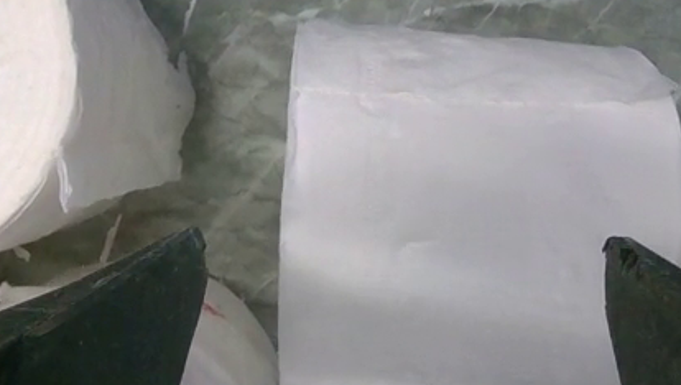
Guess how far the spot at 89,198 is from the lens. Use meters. 0.194 meters.
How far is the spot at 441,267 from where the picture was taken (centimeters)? 16.9 centimeters.
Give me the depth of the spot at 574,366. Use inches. 7.2 inches.
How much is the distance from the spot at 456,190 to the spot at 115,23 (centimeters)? 10.8 centimeters.
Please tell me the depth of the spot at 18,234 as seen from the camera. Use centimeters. 18.7 centimeters.
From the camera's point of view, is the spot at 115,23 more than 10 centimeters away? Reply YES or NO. YES.
